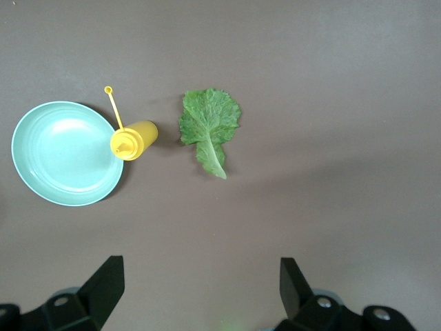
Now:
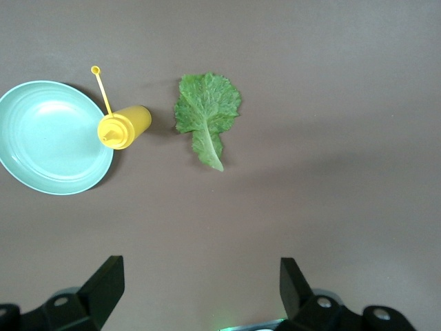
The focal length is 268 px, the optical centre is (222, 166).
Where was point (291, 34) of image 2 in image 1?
[284, 50]
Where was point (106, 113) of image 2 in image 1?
[117, 128]
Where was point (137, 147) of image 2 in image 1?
[145, 159]
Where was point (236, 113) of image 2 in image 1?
[237, 124]
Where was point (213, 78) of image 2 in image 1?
[214, 93]
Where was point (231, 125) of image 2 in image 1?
[232, 135]
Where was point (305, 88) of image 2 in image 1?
[300, 99]
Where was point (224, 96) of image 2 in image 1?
[225, 109]
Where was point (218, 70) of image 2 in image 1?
[219, 86]
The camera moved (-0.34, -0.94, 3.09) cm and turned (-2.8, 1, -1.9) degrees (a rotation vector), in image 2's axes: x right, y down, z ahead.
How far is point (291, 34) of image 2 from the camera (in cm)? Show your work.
In image 1: (284, 50)
Lens distortion: small
With the camera's turn undone = (284, 50) rotated by (2.8, -1, 1.9) degrees = (285, 37)
Parallax in x = 285 − 291 = -6 px, too small to triangulate
Depth ≈ 45.9 cm
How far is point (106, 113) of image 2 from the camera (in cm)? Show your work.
In image 1: (117, 128)
Lens distortion: small
With the camera's turn undone = (117, 128) rotated by (2.8, -1, 1.9) degrees = (112, 111)
Parallax in x = 112 − 106 = 6 px, too small to triangulate
Depth ≈ 47.2 cm
